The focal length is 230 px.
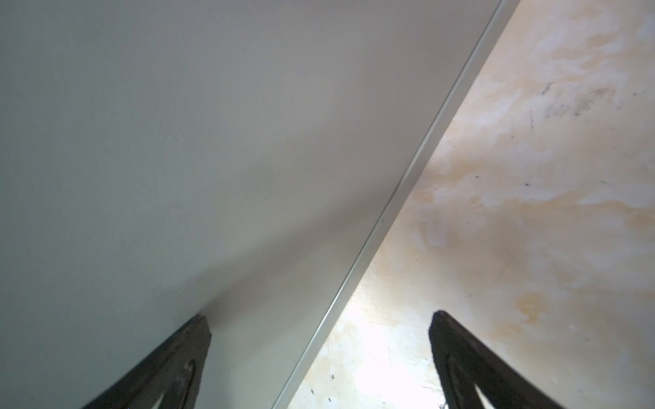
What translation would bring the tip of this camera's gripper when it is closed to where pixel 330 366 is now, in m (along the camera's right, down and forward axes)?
(0.011, 0.081, 0.092)

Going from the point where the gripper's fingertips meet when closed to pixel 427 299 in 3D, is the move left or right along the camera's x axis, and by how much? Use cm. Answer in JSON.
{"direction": "right", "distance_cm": 7.4}

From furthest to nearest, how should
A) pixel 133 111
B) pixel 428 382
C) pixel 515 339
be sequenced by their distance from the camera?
pixel 428 382, pixel 515 339, pixel 133 111

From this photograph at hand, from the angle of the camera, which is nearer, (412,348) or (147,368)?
(147,368)

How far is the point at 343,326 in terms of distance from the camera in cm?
18.6

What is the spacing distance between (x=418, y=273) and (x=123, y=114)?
0.565ft

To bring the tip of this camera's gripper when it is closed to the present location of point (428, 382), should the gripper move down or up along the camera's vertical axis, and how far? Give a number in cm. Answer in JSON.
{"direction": "down", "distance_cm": 6.1}

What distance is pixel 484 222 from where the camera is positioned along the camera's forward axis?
0.464 ft

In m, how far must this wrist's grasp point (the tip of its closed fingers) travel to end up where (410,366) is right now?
0.102

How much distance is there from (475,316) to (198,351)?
0.484 ft

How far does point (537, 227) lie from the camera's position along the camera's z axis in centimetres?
12.7

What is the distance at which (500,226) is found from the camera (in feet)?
0.448

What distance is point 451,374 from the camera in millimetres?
82

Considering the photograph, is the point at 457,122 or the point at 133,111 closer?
the point at 133,111

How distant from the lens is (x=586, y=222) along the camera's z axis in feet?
0.380

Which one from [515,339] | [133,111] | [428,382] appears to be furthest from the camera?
[428,382]

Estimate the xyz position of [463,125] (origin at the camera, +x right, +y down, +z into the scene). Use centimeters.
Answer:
(10.1, -4.4, 15.9)

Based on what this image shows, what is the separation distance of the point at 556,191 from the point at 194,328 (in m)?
0.186

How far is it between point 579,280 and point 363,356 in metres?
0.134

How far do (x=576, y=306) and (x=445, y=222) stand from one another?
68mm

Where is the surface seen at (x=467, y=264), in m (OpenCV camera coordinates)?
(0.094, 0.041, 0.143)

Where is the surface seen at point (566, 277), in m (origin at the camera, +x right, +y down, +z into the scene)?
(0.126, 0.040, 0.117)

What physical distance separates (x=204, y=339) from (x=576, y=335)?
0.565 feet

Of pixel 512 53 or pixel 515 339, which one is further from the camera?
pixel 512 53

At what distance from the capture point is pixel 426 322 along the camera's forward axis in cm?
15.1

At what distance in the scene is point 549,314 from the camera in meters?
0.118

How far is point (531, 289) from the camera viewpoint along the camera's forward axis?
0.124 m
